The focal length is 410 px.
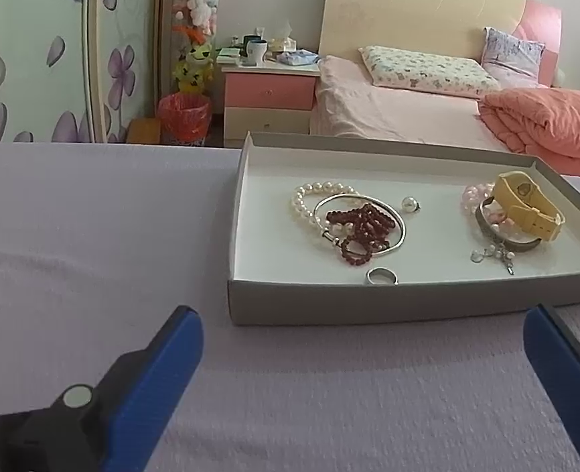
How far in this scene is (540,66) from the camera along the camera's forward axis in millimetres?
2011

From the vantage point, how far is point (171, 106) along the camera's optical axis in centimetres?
190.7

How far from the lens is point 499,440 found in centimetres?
17.5

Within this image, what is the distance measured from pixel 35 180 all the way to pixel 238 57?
170.2cm

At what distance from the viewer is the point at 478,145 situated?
1308mm

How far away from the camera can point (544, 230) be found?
0.30 metres

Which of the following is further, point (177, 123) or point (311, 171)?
point (177, 123)

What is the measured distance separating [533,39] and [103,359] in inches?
103.49

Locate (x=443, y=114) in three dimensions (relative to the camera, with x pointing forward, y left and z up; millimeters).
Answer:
(1524, -609, 490)

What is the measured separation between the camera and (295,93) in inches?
74.46

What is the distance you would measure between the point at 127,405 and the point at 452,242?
297mm

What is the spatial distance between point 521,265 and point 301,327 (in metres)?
0.19

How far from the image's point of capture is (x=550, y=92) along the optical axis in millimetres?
1243

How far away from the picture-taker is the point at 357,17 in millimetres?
1931

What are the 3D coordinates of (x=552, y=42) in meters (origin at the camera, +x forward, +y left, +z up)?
(1.947, -1.586, 1.188)

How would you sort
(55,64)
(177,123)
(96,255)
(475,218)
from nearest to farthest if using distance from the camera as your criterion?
(96,255) → (475,218) → (55,64) → (177,123)

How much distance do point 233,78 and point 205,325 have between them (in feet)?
5.91

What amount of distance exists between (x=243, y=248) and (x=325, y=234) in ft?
0.20

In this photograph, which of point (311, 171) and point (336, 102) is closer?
point (311, 171)

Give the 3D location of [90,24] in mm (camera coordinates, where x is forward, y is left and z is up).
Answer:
(1179, 734, 698)

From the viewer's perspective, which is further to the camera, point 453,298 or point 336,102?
point 336,102

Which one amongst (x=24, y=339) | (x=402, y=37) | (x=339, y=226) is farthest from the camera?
(x=402, y=37)

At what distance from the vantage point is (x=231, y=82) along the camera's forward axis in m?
1.86
